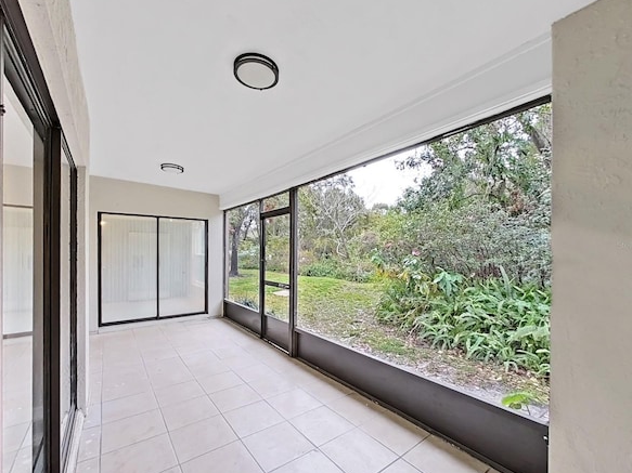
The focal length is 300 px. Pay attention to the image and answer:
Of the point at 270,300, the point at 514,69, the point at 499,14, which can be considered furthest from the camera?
the point at 270,300

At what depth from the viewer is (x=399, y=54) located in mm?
1758

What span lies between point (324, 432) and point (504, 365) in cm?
135

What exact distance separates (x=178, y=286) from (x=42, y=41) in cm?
492

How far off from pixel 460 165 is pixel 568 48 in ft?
2.86

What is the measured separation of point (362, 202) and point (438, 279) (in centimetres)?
107

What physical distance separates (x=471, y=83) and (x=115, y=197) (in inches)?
199

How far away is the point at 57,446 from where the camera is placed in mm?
1557

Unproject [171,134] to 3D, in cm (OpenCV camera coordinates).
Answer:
(-141, -99, 293)

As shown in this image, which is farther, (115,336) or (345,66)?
(115,336)

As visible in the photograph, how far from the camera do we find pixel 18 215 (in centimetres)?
117

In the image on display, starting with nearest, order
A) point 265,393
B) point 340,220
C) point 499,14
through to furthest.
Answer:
point 499,14 → point 265,393 → point 340,220

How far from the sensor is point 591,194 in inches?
56.0

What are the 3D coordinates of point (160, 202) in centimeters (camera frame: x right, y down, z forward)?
(-270, -58, 519)

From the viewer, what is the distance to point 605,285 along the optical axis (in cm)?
137

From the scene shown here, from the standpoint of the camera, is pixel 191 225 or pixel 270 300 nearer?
pixel 270 300

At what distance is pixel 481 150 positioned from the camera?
215 centimetres

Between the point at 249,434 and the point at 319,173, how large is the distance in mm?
2492

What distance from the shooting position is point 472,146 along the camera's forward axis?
86.2 inches

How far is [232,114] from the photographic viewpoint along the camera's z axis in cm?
249

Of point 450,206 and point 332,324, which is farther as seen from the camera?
point 332,324

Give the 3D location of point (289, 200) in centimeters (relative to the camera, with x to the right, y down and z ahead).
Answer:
(-34, -46, 391)

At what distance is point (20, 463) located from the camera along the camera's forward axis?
1175 mm
